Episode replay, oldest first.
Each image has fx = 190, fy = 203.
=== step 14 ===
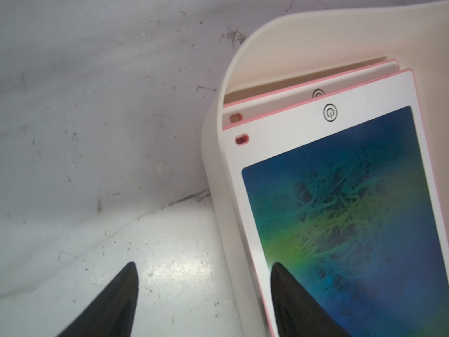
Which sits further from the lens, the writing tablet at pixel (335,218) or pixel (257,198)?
the writing tablet at pixel (335,218)
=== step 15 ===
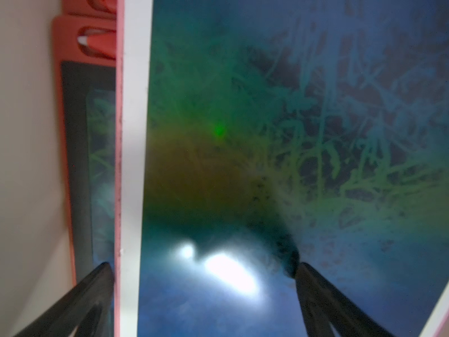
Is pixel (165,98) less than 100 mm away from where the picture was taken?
yes
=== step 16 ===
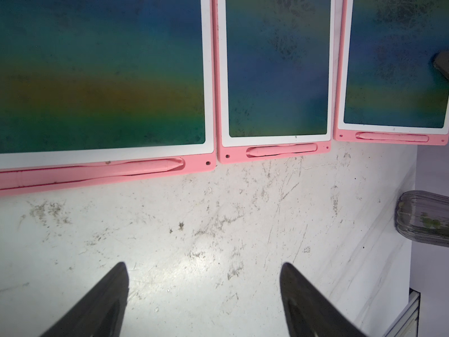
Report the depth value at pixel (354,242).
approximately 360 mm
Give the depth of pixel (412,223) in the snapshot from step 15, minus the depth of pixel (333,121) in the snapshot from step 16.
-183 mm
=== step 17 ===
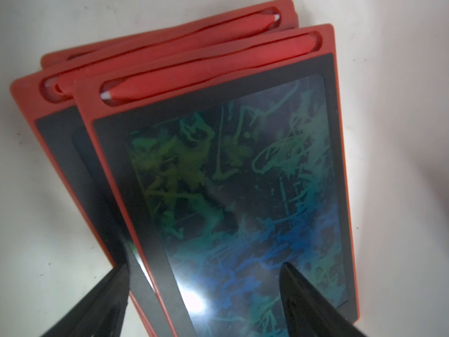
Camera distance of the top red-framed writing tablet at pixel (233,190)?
approximately 108 mm
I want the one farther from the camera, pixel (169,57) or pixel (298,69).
pixel (298,69)
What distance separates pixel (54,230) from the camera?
approximately 92 mm
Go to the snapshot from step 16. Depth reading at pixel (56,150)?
approximately 116 mm
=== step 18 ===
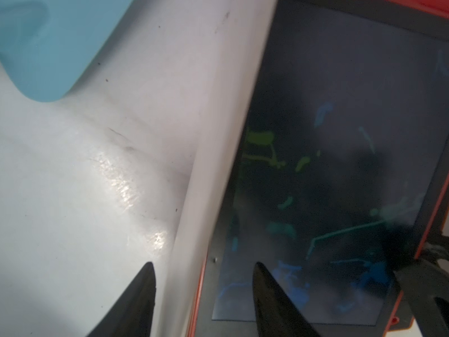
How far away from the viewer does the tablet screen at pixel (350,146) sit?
approximately 112 mm
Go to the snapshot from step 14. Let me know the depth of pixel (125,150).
approximately 138 mm
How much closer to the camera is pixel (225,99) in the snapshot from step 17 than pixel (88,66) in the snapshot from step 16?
25 mm
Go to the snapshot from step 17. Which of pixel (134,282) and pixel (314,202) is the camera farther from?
pixel (314,202)
